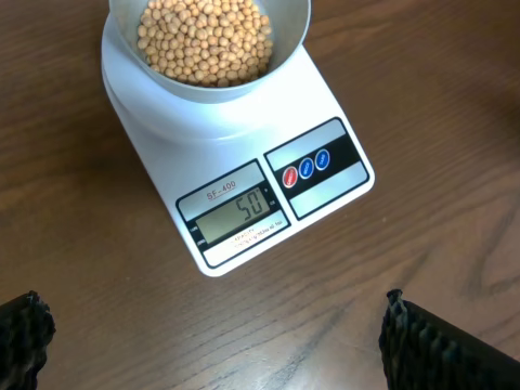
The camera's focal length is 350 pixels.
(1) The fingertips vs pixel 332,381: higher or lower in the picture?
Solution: higher
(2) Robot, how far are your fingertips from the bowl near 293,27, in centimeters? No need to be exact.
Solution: ~20 centimeters
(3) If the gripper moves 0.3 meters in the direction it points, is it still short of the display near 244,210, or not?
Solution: no
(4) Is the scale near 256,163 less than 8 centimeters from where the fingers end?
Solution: no
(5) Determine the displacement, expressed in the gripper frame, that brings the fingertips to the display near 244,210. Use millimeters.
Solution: 18 millimeters right, then 49 millimeters down, then 152 millimeters forward
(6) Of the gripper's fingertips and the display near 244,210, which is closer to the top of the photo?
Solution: the display near 244,210
